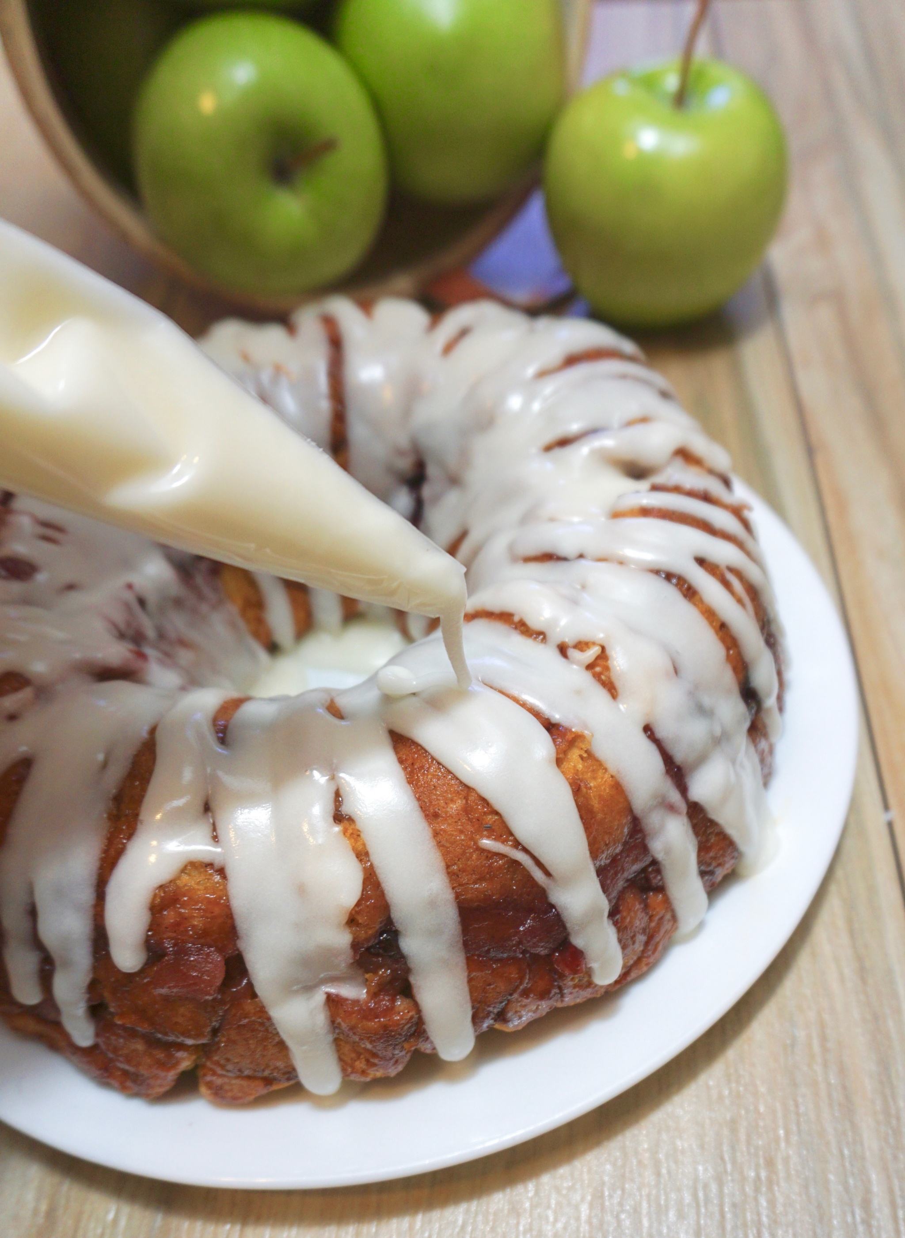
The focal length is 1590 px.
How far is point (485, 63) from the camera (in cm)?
42.2
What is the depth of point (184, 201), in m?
0.419
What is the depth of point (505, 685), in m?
0.305
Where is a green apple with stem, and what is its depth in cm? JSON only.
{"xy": [260, 155], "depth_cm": 41.2}
